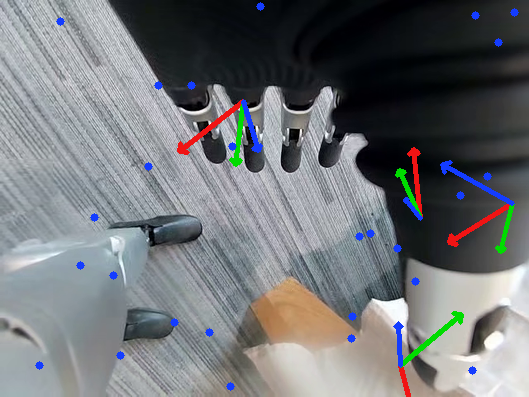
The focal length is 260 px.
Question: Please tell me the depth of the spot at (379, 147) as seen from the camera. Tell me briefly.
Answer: 64 mm, roughly.

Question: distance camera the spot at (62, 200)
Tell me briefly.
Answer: 477 mm.

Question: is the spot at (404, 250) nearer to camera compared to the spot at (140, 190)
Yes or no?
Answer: yes

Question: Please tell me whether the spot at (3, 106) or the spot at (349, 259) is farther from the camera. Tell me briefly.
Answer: The spot at (349, 259) is deeper.

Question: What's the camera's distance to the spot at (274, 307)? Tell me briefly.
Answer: Maybe 583 mm.

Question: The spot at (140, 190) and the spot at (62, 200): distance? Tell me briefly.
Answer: They're about 130 mm apart.

